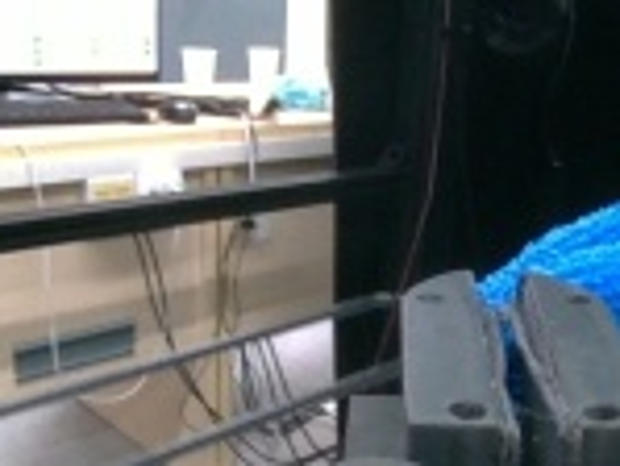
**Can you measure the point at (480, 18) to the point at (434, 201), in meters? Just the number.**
0.303

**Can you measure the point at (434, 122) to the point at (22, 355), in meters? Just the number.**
0.769

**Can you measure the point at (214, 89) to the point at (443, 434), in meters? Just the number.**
2.031

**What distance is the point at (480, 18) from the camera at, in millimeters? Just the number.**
1461

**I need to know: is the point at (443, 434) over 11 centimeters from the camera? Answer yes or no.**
no

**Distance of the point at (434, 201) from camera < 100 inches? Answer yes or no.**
yes

